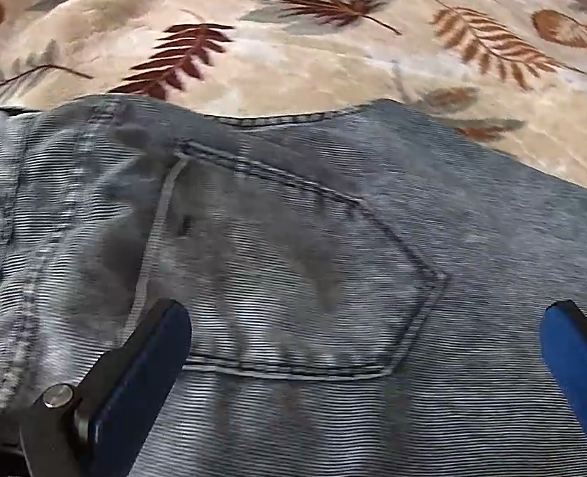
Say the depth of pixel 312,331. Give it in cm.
17.1 cm
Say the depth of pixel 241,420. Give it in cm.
14.1 cm
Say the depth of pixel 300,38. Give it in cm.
33.7 cm
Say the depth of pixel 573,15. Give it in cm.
46.7 cm
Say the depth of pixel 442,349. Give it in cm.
17.4 cm
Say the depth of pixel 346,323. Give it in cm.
17.7 cm
